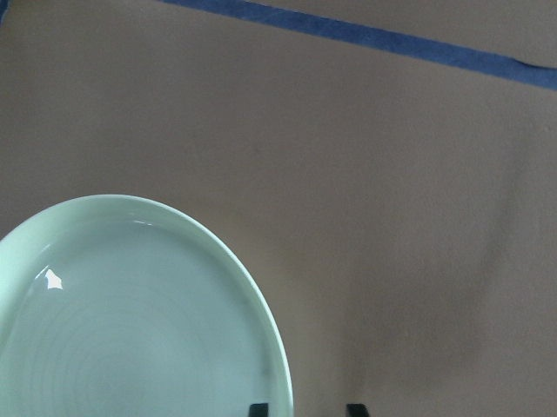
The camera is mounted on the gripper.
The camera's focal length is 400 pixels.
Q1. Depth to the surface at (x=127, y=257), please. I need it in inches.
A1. 7.9 in, roughly.

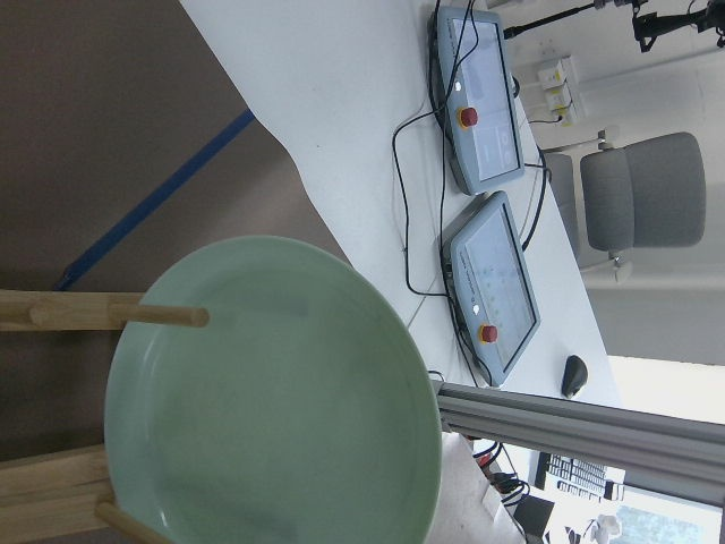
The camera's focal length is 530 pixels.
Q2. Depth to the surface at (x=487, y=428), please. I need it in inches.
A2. 22.7 in, roughly.

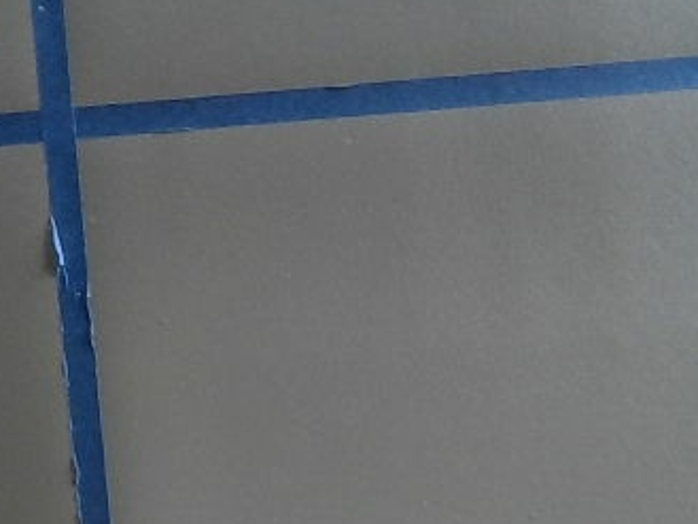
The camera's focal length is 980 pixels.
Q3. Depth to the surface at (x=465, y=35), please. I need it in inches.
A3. 12.5 in, roughly.

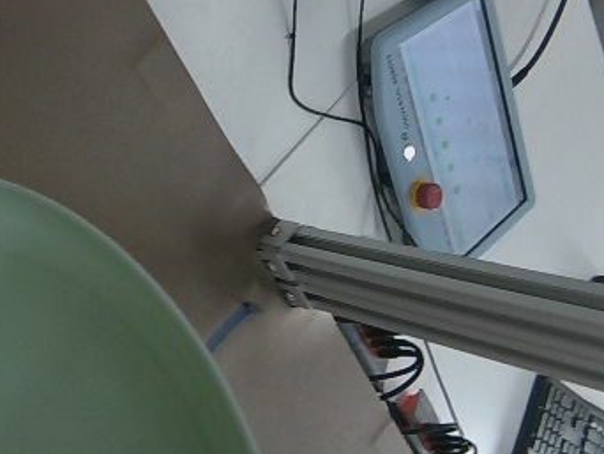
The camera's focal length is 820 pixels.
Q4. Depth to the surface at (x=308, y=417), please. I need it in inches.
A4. 29.2 in, roughly.

